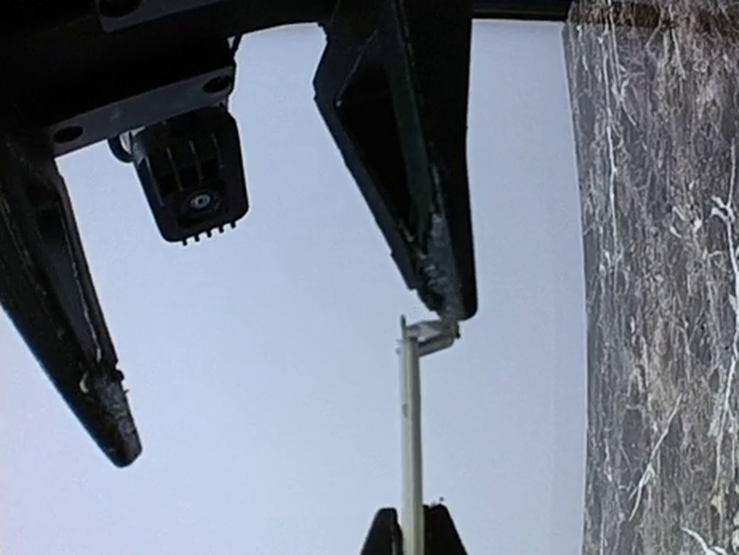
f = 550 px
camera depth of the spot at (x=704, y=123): 32.6 centimetres
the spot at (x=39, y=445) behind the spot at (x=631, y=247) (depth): 26.5 centimetres
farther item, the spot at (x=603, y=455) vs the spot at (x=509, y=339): the spot at (x=509, y=339)
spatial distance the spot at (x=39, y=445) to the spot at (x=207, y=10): 88.9 centimetres
